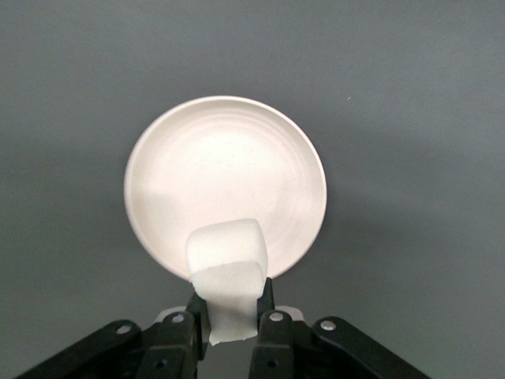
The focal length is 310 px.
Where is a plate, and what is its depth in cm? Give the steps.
Position in the image: (222, 158)
Edge pixels: (124, 189), (325, 184)
Span in pixels = sqrt((325 - 124)**2 + (189 - 184)**2) = 201 px
Actual span ~ 20.1 cm
Depth = focal length * actual span / span in pixels = 310 * 20.1 / 201 = 31.0 cm
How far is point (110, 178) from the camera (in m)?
0.330
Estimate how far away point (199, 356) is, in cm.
12.9
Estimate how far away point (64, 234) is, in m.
0.347
